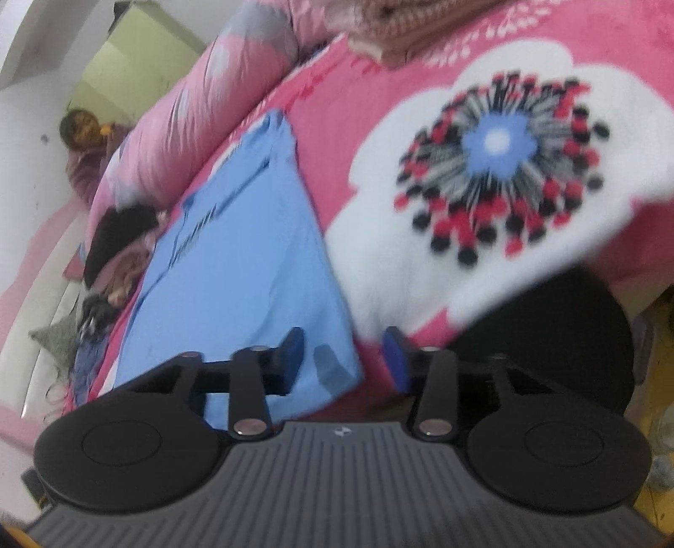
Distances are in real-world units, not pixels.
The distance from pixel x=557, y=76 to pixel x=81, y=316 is 107.5cm.
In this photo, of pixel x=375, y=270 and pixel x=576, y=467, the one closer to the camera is pixel x=576, y=467.
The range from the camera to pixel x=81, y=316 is 67.2cm.
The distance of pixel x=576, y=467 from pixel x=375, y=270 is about 13.2cm.
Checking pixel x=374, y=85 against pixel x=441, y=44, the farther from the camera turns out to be pixel x=374, y=85.
